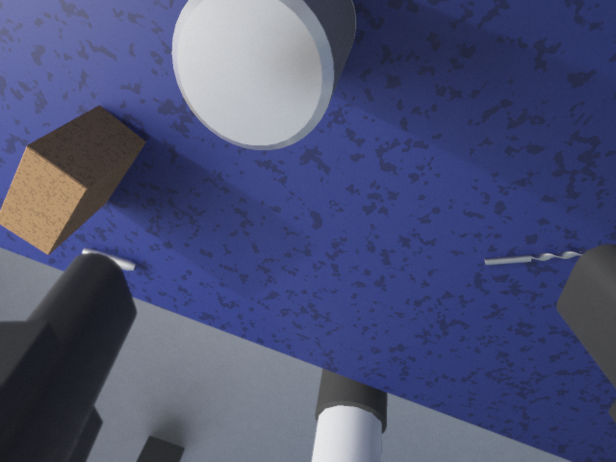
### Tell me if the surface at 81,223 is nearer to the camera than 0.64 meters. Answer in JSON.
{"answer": true}

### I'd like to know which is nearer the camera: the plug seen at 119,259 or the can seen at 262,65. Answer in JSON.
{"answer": "can"}

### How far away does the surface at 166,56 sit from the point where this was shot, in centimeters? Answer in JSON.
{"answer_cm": 28}

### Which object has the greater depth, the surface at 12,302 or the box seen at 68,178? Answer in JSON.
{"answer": "surface at 12,302"}

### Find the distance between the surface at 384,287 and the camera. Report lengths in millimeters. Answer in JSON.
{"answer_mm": 369}

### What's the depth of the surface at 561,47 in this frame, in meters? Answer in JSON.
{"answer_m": 0.23}

